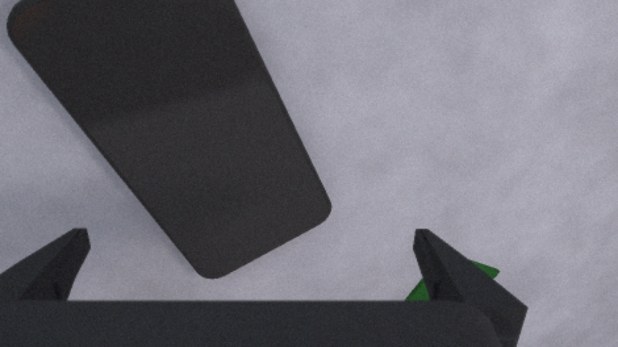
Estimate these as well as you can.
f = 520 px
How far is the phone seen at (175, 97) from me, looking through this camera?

7.3 inches.

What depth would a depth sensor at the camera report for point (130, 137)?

7.4 inches.

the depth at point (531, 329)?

14.9 inches.

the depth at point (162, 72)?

7.0 inches.

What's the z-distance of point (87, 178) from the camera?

7.9 inches.

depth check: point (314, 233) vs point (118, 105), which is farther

Point (314, 233).

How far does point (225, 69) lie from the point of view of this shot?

7.3 inches.

